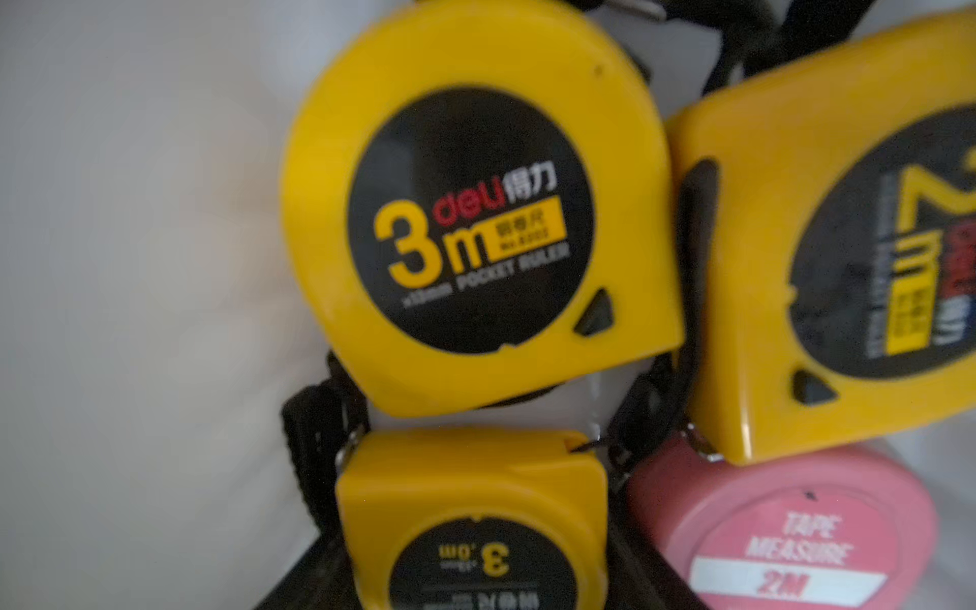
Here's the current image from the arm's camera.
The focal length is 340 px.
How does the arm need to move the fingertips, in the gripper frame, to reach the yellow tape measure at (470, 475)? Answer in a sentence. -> Travel 2mm to the left, 31mm up and 15mm back.
